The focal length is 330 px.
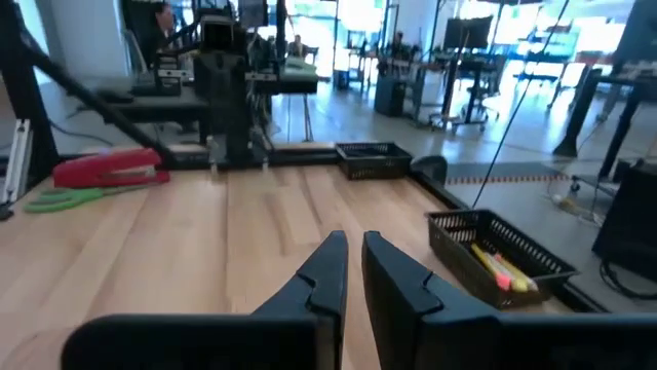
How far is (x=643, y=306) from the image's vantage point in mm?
1540

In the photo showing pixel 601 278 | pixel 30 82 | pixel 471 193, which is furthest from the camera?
pixel 471 193

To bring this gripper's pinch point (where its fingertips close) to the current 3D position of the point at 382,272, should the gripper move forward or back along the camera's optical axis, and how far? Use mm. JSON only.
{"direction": "back", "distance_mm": 26}

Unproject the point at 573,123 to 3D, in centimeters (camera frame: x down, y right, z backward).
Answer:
(-69.5, 266.8, -355.9)

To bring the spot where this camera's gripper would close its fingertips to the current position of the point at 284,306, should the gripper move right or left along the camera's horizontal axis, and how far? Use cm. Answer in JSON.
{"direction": "left", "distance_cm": 1.8}

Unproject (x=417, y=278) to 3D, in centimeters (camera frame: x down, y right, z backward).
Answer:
(2.0, 2.0, -7.3)

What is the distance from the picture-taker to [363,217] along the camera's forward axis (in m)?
0.560

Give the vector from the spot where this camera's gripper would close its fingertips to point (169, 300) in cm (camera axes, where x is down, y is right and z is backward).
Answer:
(10.4, -18.1, -25.2)

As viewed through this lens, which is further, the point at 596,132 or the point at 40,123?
the point at 596,132

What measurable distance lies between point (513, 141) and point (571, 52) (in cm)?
154.9

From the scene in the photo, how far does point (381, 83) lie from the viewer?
15.266 feet

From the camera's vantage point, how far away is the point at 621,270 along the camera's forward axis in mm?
1791

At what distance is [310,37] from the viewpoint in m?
4.727

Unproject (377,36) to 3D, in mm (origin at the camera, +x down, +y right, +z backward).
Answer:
(-2208, 747, -4833)

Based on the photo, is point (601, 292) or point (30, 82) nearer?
point (30, 82)

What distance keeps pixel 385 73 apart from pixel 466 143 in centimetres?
159.0

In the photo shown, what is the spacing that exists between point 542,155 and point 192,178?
406.3 centimetres

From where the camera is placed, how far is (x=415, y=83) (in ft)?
14.754

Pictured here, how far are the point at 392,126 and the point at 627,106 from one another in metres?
2.266

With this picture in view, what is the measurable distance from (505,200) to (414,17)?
321.5cm

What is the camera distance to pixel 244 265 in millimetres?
425

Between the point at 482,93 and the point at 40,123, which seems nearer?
the point at 40,123

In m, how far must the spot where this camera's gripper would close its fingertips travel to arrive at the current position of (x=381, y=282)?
0.025

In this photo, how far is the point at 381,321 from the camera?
0.284 feet

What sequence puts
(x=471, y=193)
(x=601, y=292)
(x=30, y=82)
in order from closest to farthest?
1. (x=30, y=82)
2. (x=601, y=292)
3. (x=471, y=193)

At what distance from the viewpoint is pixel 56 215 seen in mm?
509

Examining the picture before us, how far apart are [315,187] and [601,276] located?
188.6 cm
